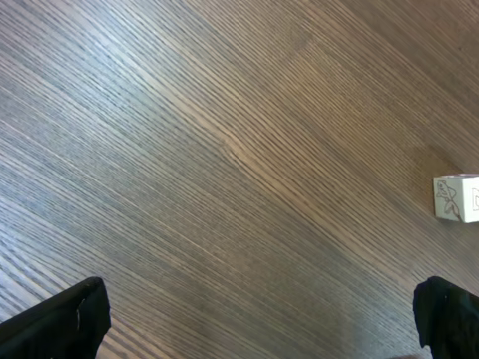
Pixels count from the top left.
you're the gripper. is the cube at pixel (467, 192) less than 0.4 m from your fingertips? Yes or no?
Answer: yes
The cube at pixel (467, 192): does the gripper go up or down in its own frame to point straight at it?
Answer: down
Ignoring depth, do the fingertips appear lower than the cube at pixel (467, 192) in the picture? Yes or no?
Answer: yes
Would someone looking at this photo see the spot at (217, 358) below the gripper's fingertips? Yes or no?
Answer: yes
